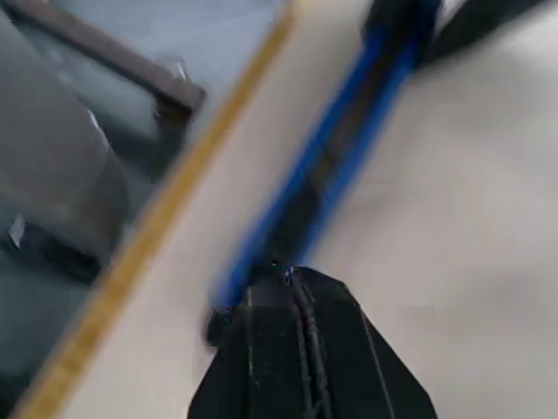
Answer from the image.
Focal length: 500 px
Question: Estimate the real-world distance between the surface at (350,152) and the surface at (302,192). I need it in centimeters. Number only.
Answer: 1.6

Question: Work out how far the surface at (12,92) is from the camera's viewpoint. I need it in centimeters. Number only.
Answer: 26.4

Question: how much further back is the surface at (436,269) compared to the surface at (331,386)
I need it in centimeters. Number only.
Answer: 6.4

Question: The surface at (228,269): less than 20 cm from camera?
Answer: Yes

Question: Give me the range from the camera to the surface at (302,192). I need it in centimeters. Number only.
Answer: 12.0

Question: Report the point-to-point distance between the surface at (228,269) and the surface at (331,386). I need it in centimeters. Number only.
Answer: 5.7

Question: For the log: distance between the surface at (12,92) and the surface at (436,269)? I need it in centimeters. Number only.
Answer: 24.0

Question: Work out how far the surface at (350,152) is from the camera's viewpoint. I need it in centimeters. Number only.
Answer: 12.5

